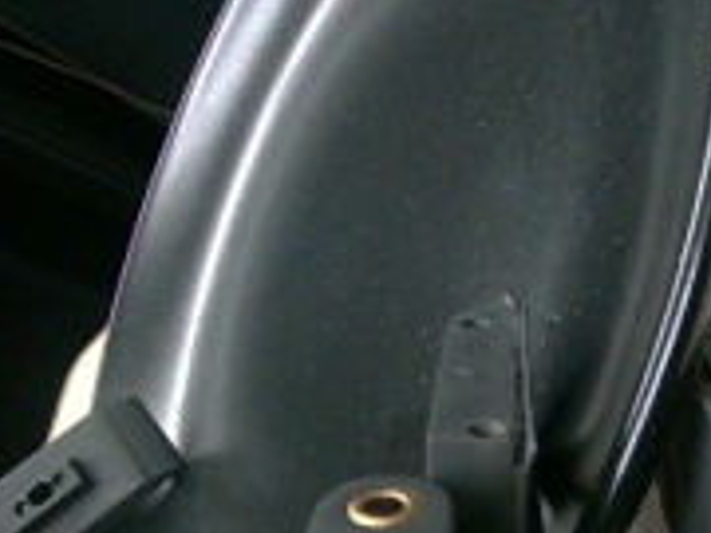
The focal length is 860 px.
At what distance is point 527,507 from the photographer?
0.248 ft

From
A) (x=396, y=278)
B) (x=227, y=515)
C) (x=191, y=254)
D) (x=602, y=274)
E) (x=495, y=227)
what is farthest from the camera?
(x=191, y=254)

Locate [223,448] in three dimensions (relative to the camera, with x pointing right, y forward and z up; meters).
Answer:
(-0.033, 0.229, -0.047)

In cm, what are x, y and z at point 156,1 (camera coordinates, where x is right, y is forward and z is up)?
(-38.9, 187.4, 53.3)

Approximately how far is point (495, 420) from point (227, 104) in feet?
0.68

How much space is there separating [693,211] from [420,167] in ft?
0.39

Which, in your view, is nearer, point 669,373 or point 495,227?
point 669,373

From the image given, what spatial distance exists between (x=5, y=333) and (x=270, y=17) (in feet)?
5.30

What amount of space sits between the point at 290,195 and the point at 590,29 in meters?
0.12

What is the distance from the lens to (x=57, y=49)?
1829 millimetres

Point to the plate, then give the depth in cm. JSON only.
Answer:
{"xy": [456, 140], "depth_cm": 18.5}

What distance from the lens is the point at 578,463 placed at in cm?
8.7

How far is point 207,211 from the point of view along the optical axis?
0.872 feet

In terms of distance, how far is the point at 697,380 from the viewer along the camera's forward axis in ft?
0.27

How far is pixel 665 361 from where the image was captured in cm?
7.8

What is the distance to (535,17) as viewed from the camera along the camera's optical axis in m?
0.17

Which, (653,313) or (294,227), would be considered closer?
(653,313)

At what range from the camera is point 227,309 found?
0.25 m
